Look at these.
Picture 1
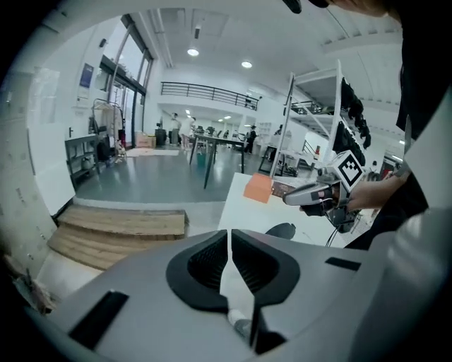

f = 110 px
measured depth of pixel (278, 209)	522 millimetres
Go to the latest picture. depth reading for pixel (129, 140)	2948 millimetres
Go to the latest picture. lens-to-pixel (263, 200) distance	568 millimetres
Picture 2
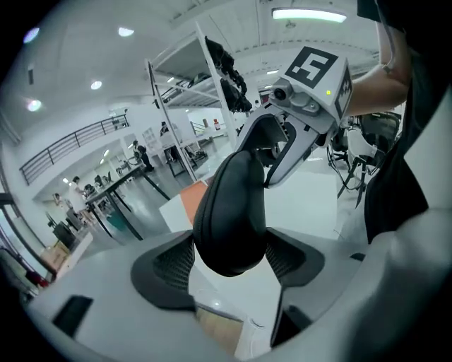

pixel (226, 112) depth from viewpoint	720 millimetres
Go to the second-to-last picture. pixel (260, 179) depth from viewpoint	689 millimetres
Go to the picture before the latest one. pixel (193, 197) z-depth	1309 millimetres
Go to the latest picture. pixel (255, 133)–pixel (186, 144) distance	957 millimetres
